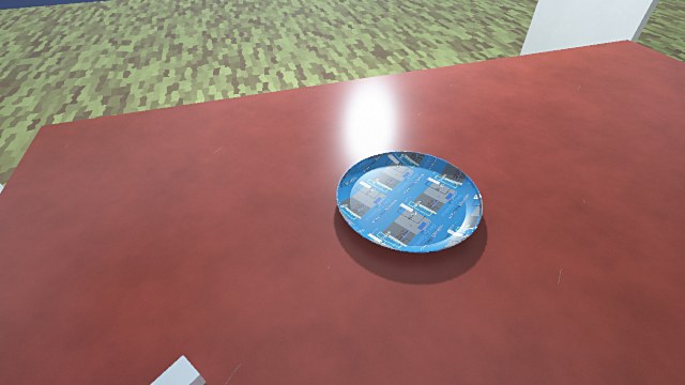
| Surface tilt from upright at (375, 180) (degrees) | 90° |
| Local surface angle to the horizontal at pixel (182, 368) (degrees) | 0° |
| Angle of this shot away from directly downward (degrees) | 46° |
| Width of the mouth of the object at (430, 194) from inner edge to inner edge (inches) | 5.5 inches |
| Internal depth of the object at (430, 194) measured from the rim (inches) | 0.3 inches |
